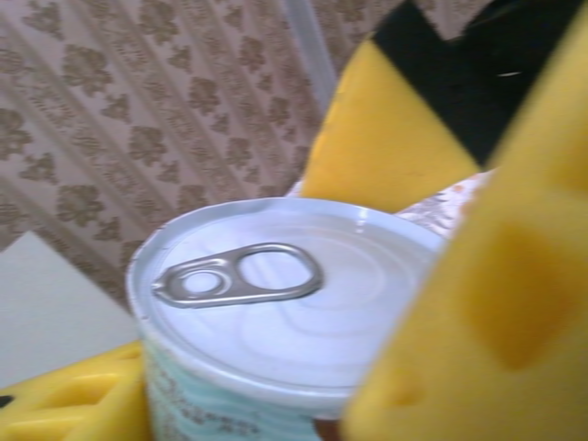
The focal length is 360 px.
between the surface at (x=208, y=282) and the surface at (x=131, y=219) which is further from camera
the surface at (x=131, y=219)

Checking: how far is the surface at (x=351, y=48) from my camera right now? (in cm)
75.7 centimetres

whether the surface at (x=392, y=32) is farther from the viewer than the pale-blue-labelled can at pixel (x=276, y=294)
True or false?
true

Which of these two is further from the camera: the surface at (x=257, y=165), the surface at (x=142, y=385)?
the surface at (x=257, y=165)

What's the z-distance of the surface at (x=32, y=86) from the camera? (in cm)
46.7 centimetres

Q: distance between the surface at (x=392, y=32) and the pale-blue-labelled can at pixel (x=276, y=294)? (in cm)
8.6 centimetres

